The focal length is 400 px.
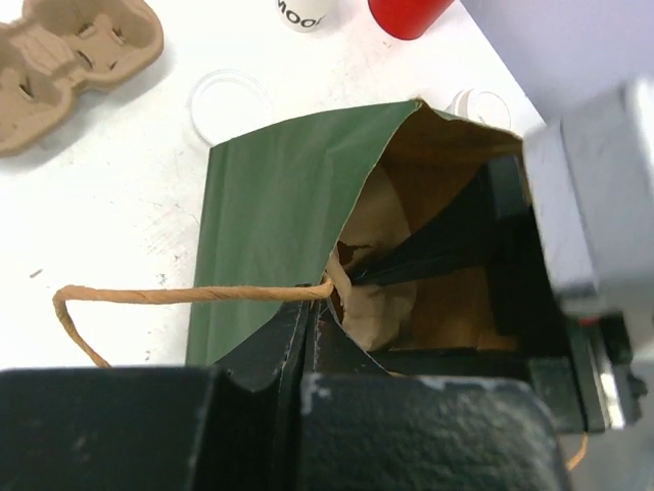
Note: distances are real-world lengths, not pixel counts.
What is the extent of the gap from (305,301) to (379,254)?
14.9cm

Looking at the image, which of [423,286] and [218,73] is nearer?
[423,286]

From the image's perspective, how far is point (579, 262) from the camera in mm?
81

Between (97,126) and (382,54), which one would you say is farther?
(382,54)

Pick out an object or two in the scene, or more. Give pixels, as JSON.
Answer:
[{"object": "green paper bag", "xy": [277, 205]}]

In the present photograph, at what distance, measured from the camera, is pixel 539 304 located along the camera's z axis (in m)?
0.140

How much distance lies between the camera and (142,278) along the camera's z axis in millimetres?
414

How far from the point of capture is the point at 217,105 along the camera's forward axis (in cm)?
45.9

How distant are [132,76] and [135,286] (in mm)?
212

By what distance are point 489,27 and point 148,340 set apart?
2.344 ft

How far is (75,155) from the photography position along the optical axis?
0.405 m

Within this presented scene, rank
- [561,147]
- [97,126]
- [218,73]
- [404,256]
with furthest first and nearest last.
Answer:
[218,73] > [97,126] > [404,256] > [561,147]

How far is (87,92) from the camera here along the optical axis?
41.6 cm

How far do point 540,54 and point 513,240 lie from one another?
25.96 inches

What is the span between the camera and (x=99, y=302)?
1.301 ft

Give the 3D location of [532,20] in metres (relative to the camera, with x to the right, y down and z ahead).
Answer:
(0.331, -0.364, 0.632)

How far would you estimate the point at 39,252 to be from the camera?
38.2cm

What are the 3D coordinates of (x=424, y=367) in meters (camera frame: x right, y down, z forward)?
(0.043, 0.050, 0.172)
